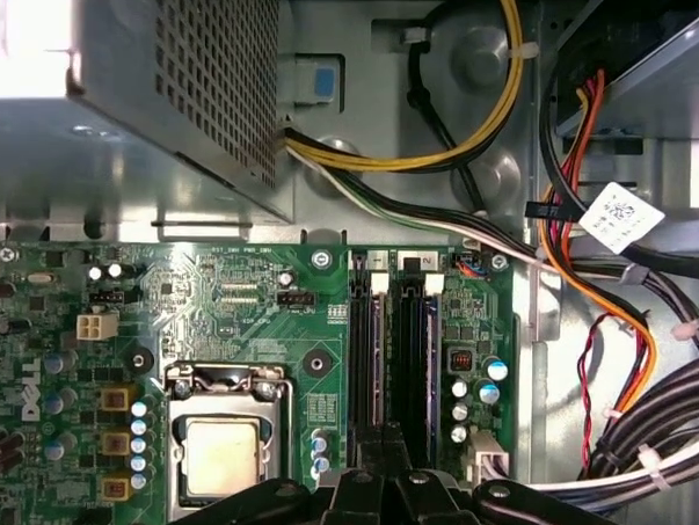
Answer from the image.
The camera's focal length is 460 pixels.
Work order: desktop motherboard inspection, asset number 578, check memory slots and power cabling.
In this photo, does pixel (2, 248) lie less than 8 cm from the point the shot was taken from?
no
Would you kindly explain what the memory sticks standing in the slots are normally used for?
They hold data temporarily while the computer is running.
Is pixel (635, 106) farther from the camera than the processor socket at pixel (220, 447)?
no
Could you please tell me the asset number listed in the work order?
Asset number 578
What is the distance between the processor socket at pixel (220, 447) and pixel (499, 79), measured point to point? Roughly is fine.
19 cm
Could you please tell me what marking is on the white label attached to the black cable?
The white label has a square, QR-style code printed on it.
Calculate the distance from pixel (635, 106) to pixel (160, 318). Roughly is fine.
20 cm
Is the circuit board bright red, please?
No, the circuit board is green.
